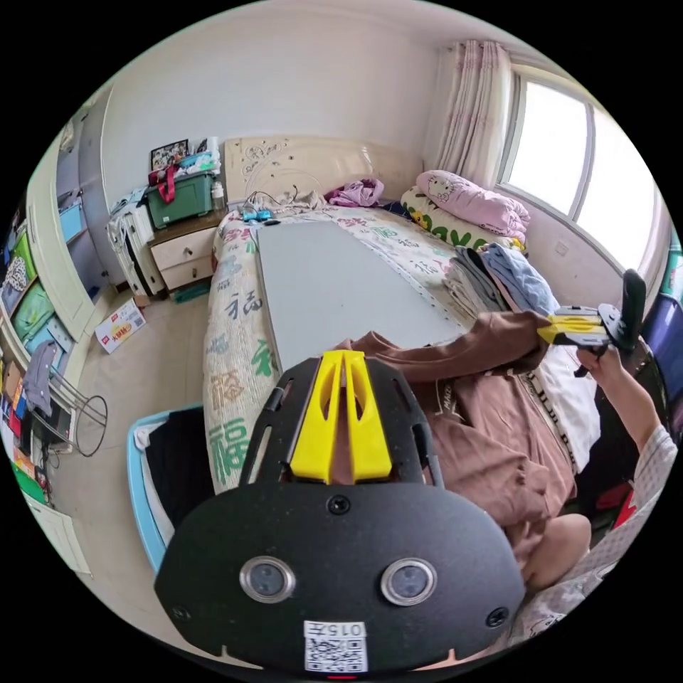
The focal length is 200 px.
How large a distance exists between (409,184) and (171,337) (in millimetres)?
2699

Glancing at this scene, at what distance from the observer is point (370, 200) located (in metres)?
1.512

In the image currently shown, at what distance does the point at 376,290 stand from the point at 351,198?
4.735 feet

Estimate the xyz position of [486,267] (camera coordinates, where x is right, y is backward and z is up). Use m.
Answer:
(0.500, -0.562, 0.283)

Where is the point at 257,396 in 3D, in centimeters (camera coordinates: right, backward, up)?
(-17.4, -37.0, -9.7)

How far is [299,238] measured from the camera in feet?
2.893

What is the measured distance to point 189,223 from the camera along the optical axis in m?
1.073

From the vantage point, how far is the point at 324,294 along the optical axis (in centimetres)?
58.3

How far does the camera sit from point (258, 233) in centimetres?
91.8

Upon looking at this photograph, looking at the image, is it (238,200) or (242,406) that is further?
(238,200)

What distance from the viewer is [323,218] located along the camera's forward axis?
3.910ft

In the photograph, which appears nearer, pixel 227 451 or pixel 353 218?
pixel 227 451

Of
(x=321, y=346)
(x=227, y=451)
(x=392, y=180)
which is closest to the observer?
(x=227, y=451)

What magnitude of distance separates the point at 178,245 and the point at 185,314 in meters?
0.516

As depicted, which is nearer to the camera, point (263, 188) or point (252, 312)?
point (252, 312)

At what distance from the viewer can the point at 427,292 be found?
2.169ft

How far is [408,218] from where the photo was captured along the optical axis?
1.459 metres

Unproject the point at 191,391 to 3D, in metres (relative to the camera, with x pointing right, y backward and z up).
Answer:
(-0.807, -0.850, -0.228)

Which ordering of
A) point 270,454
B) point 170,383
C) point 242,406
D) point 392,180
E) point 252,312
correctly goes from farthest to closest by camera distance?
point 392,180 > point 170,383 > point 252,312 > point 242,406 > point 270,454

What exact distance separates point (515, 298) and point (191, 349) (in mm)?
1607

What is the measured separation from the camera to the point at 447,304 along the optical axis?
630mm

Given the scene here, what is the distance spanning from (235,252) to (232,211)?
29.26 inches

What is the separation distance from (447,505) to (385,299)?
23.62 inches
